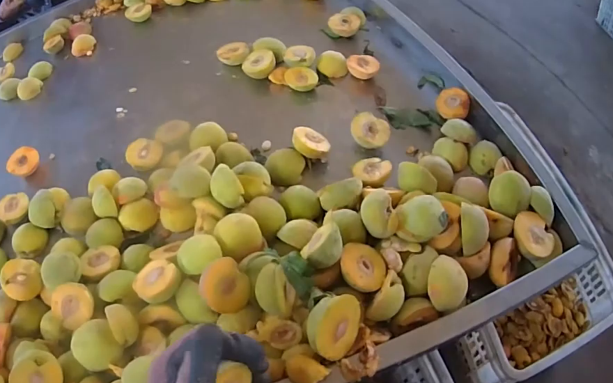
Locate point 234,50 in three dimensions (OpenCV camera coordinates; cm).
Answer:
(-11.8, -25.8, 74.8)

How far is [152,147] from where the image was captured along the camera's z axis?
0.619 m

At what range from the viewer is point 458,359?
0.720 metres

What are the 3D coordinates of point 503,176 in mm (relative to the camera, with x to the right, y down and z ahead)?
(272, -28, 537)

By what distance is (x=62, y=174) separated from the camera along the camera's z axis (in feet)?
2.035

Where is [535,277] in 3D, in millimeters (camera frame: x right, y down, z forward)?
(287, 87, 458)

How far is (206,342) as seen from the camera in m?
0.275

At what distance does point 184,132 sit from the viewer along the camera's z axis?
0.652 metres

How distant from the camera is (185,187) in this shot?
525mm

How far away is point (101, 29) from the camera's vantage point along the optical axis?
909 mm

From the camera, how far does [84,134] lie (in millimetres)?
677

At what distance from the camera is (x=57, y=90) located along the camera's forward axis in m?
0.768
